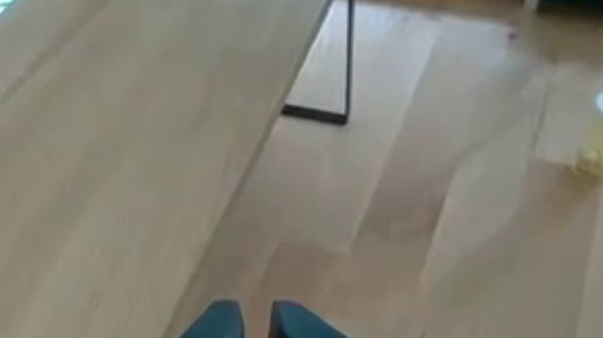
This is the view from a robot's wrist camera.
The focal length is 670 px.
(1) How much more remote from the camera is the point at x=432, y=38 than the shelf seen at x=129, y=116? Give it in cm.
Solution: 26.7 centimetres
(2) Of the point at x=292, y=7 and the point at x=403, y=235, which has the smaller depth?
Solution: the point at x=292, y=7
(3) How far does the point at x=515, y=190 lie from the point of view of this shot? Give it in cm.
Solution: 49.3 centimetres
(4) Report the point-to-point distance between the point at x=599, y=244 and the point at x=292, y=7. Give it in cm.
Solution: 25.0 centimetres
